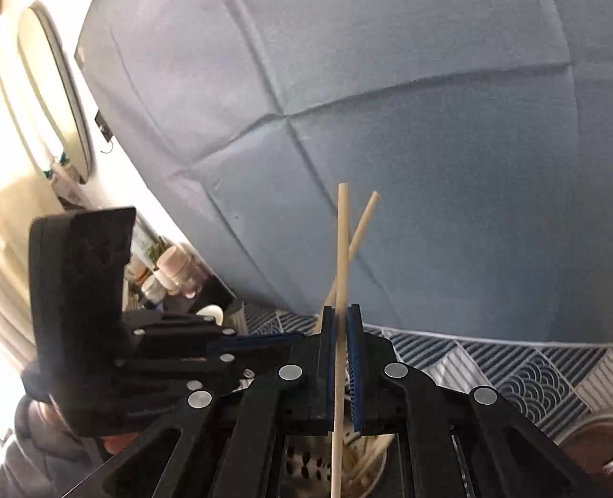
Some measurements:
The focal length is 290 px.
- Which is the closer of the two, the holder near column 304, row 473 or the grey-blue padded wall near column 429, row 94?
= grey-blue padded wall
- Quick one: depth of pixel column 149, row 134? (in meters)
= 0.350
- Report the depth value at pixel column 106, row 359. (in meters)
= 0.118
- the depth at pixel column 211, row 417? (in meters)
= 0.065
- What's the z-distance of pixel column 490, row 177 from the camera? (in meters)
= 0.167
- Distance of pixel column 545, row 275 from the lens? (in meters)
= 0.193
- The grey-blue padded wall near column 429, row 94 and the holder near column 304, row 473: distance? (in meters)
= 0.328
